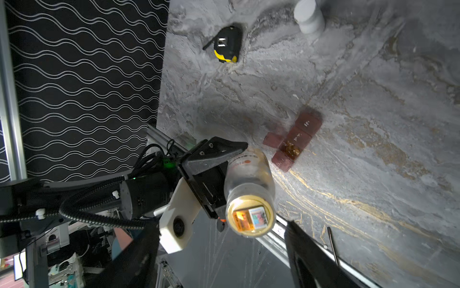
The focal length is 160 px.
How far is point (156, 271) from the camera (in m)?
0.694
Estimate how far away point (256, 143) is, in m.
0.389
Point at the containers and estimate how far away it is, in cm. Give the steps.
Location: (296, 139)
Opposite edges: (272, 159), (310, 108)
Size in the image = √((310 - 272)² + (159 - 108)²) = 64 px
True size ≈ 12.1 cm
Distance = focal length · true size / size in the image = 160 · 12.1 / 64 = 30.2 cm
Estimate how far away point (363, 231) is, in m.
0.272
